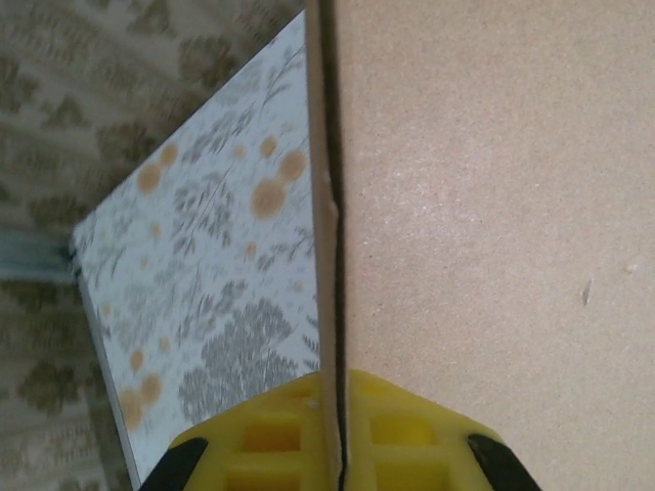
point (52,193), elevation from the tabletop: 4.5 centimeters
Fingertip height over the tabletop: 23.0 centimeters
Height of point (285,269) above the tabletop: 0.0 centimeters
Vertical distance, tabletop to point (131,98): 5.5 centimeters
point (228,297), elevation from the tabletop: 0.0 centimeters
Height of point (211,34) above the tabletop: 4.1 centimeters
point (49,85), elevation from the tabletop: 12.2 centimeters
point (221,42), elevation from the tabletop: 2.7 centimeters
